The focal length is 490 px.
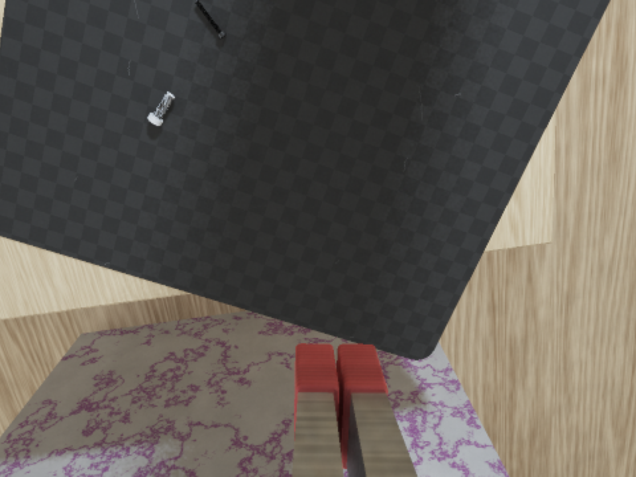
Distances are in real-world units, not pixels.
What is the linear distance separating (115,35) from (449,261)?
0.272 metres

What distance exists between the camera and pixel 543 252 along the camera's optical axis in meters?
1.031

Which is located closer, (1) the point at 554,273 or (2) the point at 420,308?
(2) the point at 420,308

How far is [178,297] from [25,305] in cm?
67.5

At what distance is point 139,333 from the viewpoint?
101.1 cm

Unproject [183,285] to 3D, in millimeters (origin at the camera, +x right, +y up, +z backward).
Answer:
(-100, -35, -359)

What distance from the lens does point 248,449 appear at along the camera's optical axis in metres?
0.660

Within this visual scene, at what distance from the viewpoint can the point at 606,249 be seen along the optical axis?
1035mm

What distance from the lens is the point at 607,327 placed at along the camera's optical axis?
109.9 cm

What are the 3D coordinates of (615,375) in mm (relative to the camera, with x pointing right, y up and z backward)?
(674, -311, -1142)

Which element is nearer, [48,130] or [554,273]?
[48,130]

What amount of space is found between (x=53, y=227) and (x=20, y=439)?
0.577m

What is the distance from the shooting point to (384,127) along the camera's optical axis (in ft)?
1.077

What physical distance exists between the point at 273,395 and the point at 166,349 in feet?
0.934

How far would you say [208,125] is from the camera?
0.322m

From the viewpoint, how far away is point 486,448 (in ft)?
2.017

